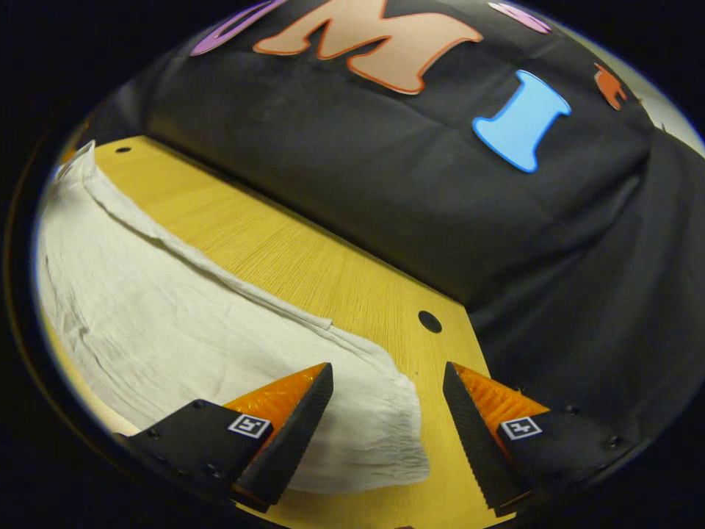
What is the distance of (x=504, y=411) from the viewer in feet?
0.223

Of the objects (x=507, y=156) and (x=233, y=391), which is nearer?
(x=233, y=391)

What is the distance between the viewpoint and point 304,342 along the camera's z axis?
0.763 ft

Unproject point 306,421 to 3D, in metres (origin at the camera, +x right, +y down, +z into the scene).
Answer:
(-0.026, 0.084, 0.089)

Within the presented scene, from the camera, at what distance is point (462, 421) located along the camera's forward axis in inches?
3.37

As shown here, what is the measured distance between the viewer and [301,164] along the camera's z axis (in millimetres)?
410

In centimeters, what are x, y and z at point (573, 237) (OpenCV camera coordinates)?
(54.7, -8.4, 39.9)

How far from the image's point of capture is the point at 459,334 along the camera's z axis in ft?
1.413

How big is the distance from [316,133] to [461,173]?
0.283 m

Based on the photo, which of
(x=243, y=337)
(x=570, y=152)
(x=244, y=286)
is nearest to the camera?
(x=243, y=337)

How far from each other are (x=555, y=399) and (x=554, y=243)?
47.8cm

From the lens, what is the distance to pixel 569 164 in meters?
0.319

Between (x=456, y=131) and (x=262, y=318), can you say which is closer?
(x=262, y=318)

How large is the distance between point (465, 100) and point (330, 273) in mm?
442

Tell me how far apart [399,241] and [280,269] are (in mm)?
256

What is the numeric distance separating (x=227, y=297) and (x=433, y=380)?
0.957 ft

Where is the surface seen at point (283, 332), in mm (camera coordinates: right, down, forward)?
(-74, 78, 229)

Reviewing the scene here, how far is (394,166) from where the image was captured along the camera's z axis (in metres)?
0.389

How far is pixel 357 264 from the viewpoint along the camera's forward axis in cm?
46.1

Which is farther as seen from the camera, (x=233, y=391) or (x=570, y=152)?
(x=570, y=152)

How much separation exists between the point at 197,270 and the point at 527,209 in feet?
1.918

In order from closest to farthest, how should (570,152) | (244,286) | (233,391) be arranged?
(233,391), (244,286), (570,152)

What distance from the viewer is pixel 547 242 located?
16.54 inches
